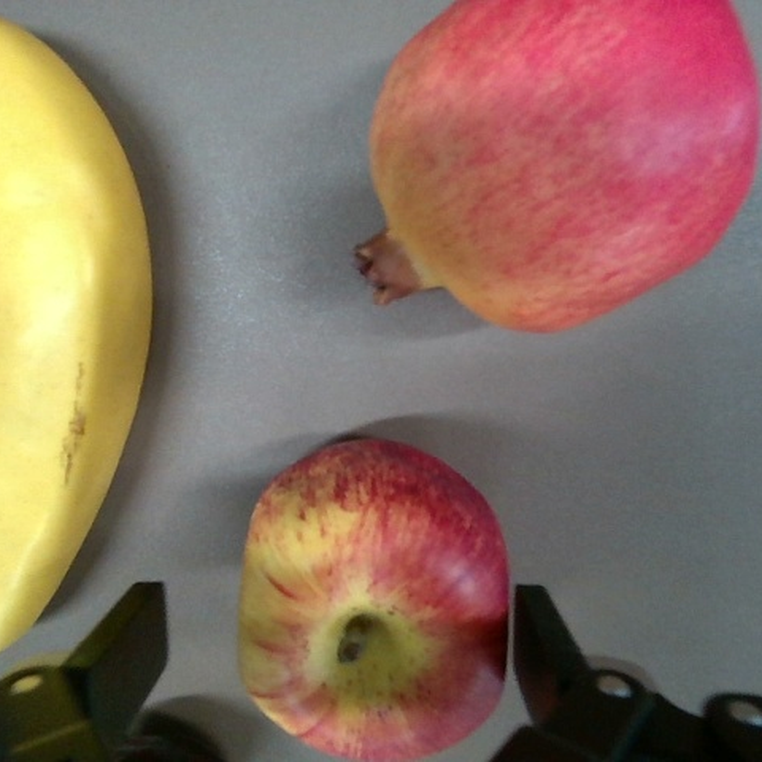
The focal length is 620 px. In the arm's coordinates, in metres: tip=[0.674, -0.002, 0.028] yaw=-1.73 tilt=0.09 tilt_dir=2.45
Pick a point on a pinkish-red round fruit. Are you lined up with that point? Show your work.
Pinkish-red round fruit: at (565, 143)
Where the gripper would land: (339, 620)
Error right in the picture: about 0.046 m
Error up in the picture: about 0.111 m
Picture right, in the arm's axes = (cos(yaw), sin(yaw)) = (cos(-1.73), sin(-1.73)) = (-0.159, -0.987)
Picture up, in the arm's axes = (-sin(yaw), cos(yaw)) = (0.987, -0.159)
Move = error right * picture right + error up * picture up = 0.046 * (-0.159, -0.987) + 0.111 * (0.987, -0.159) = (0.102, -0.063) m
New position = tip + move = (0.674, -0.002) + (0.102, -0.063) = (0.776, -0.065) m
Distance to move = sqrt(0.102^2 + (-0.063)^2) = 0.120 m
Lined up (within 0.02 m)? 0.120 >= 0.02, so no
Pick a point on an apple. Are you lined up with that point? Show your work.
Apple: at (375, 596)
Where the gripper would land: (339, 620)
Error right in the picture: about 0.011 m
Error up in the picture: about 0.023 m
Picture right, in the arm's axes = (cos(yaw), sin(yaw)) = (cos(-1.73), sin(-1.73)) = (-0.159, -0.987)
Picture up, in the arm's axes = (-sin(yaw), cos(yaw)) = (0.987, -0.159)
Move = error right * picture right + error up * picture up = 0.011 * (-0.159, -0.987) + 0.023 * (0.987, -0.159) = (0.021, -0.015) m
New position = tip + move = (0.674, -0.002) + (0.021, -0.015) = (0.695, -0.017) m
Distance to move = sqrt(0.021^2 + (-0.015)^2) = 0.026 m
Lined up (within 0.02 m)? 0.026 >= 0.02, so no
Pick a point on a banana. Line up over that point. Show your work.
Banana: at (35, 154)
Where the gripper would land: (339, 620)
Error right in the picture: about -0.066 m
Error up in the picture: about 0.120 m
Picture right, in the arm's axes = (cos(yaw), sin(yaw)) = (cos(-1.73), sin(-1.73)) = (-0.159, -0.987)
Picture up, in the arm's axes = (-sin(yaw), cos(yaw)) = (0.987, -0.159)
Move = error right * picture right + error up * picture up = -0.066 * (-0.159, -0.987) + 0.120 * (0.987, -0.159) = (0.129, 0.046) m
New position = tip + move = (0.674, -0.002) + (0.129, 0.046) = (0.803, 0.044) m
Distance to move = sqrt(0.129^2 + 0.046^2) = 0.137 m
Lined up already (within 0.02 m)? 0.137 >= 0.02, so no
